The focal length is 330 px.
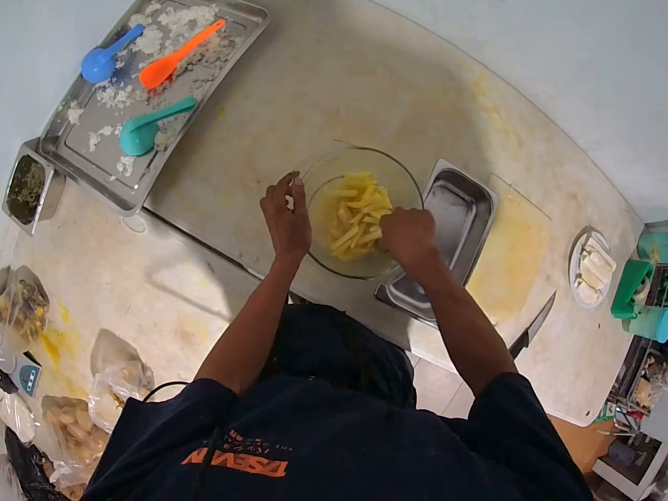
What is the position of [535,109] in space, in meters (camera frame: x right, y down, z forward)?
(0.567, -0.386, 0.713)

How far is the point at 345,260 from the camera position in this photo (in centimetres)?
66.3

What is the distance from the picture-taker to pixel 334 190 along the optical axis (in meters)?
0.645

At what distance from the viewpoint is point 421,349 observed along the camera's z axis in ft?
2.284

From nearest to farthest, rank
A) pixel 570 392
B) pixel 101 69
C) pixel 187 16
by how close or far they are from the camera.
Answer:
pixel 101 69 → pixel 187 16 → pixel 570 392

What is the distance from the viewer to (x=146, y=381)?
24.10 inches

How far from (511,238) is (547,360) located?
383 millimetres

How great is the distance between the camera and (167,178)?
2.098 ft

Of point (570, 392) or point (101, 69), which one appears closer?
point (101, 69)

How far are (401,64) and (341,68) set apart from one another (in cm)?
14.9

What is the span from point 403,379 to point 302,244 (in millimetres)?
282

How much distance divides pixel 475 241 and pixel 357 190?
0.971 feet

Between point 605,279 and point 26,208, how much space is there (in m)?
1.669

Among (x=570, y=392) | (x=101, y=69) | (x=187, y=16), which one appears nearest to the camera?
(x=101, y=69)

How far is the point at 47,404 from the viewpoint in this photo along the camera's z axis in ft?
1.811

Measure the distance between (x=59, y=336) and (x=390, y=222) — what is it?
0.858 m

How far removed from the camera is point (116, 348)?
0.633m

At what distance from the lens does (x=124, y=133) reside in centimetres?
58.4

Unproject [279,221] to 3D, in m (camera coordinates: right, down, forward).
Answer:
(-0.084, -0.045, 0.500)

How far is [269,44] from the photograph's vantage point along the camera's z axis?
2.125ft

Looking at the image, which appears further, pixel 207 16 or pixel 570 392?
pixel 570 392

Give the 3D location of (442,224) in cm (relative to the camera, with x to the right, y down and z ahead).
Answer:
(24.8, -5.8, 71.6)
